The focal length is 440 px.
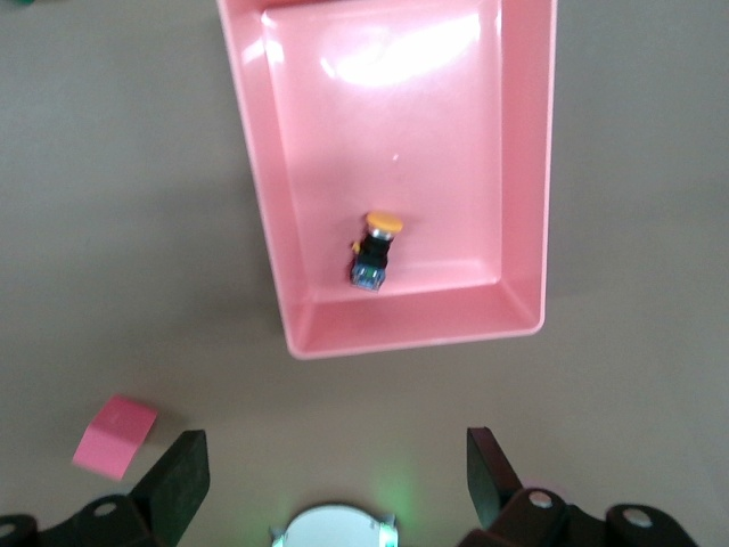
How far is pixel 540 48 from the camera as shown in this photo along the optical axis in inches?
13.30

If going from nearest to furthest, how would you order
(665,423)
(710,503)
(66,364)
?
(66,364)
(665,423)
(710,503)

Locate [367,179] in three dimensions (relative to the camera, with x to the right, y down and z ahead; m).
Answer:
(0.000, -0.100, 0.459)

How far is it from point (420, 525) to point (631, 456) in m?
0.32

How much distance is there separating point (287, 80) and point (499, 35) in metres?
0.20

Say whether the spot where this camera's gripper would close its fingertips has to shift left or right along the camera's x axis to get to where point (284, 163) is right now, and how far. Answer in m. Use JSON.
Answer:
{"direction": "left", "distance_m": 0.073}

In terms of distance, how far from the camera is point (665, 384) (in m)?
0.56

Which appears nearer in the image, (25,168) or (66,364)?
(25,168)

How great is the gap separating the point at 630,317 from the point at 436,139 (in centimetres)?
32.0

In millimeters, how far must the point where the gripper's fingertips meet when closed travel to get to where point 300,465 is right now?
493

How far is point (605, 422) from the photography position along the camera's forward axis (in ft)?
1.92

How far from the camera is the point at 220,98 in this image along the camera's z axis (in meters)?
0.43

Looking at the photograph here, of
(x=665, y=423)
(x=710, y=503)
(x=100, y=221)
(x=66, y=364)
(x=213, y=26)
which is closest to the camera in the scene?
(x=213, y=26)

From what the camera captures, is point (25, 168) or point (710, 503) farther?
point (710, 503)

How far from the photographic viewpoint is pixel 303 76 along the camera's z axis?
16.52 inches

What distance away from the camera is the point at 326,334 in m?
0.45

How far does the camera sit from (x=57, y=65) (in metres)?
0.41

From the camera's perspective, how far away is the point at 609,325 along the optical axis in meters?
0.53

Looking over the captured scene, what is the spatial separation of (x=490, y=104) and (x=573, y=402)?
15.48 inches

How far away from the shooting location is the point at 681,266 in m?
0.50

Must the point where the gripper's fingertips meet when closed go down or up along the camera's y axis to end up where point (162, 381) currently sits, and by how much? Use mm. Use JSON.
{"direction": "down", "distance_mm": 73}

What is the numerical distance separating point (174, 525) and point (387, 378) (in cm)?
44.2

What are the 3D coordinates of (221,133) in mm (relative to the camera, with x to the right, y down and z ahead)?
(-145, -141, 438)

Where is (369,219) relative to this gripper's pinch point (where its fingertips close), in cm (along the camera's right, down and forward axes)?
(1.3, -11.7, 28.8)

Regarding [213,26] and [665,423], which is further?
[665,423]

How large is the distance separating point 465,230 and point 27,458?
650 mm

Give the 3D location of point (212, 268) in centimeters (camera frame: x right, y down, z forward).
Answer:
(-17.3, -0.8, 49.3)
